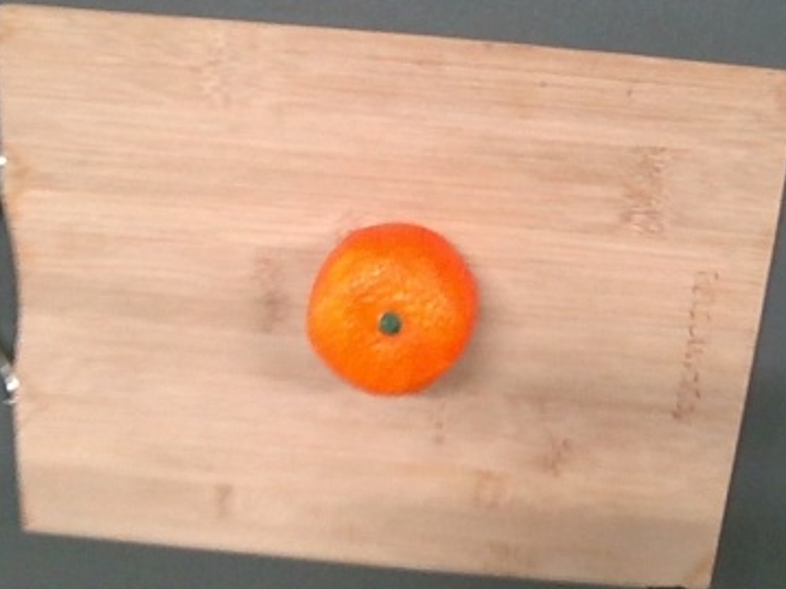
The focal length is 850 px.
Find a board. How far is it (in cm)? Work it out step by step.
Position in the image: (185, 182)
Edges: (15, 266), (756, 334)
Size in the image = √((756 − 15)² + (334 − 266)²) = 744 px
Physical size ≈ 32.5 cm
Distance from the camera = focal length × physical size / size in the image = 850 × 32.5 / 744 = 37.1 cm
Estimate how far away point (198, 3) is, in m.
0.352
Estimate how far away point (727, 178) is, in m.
0.352
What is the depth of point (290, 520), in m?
0.397
